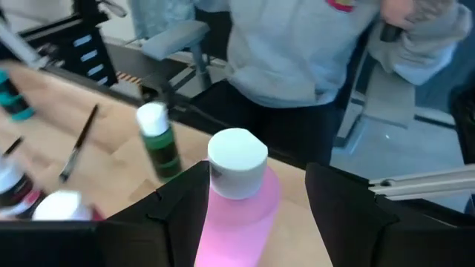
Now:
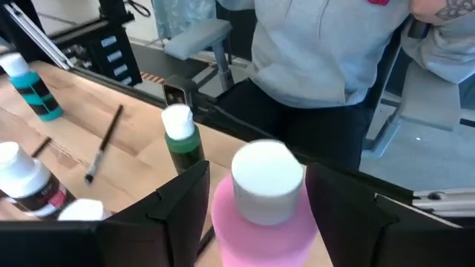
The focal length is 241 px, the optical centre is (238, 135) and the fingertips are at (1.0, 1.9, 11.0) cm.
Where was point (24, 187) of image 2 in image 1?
out of view
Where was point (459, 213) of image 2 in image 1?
[406, 197]
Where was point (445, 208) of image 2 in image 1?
[395, 193]
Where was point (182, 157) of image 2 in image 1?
[157, 153]
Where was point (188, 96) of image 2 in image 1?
[165, 96]
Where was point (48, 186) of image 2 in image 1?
[21, 184]
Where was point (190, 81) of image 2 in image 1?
[167, 81]
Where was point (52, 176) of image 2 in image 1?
[25, 175]
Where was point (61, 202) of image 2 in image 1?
[35, 199]
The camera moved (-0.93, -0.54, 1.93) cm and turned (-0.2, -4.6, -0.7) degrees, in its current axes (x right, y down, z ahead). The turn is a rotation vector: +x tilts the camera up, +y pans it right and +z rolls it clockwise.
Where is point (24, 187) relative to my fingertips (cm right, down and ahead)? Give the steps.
Match in image 1: out of view, so can't triangulate
Depth by eye ≈ 20.3 cm
Right of the camera ≈ -18.3 cm
Down from the camera ≈ 4.4 cm
Offset = (right, down, depth) - fingertips = (-18.3, 4.4, 20.3) - (1.0, 1.9, 11.0) = (-19.3, 2.5, 9.3) cm
Between the fingers? no
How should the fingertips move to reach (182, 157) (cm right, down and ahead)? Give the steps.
Match in image 1: (157, 153)
Lens distortion: small
Without the rotation = (157, 153) rotated by (0.2, 4.6, 0.7) degrees = (178, 151)
Shift in y = 151 - 157 = -6 px, too small to triangulate
Depth by eye ≈ 23.8 cm
Right of the camera = (x - centre x) * depth / focal length = (182 - 238) * 23.8 / 241 = -5.5 cm
Down from the camera = (y - centre y) * depth / focal length = (157 - 135) * 23.8 / 241 = 2.2 cm
Offset = (right, down, depth) - fingertips = (-5.5, 2.2, 23.8) - (1.0, 1.9, 11.0) = (-6.5, 0.3, 12.8) cm
Between the fingers? no
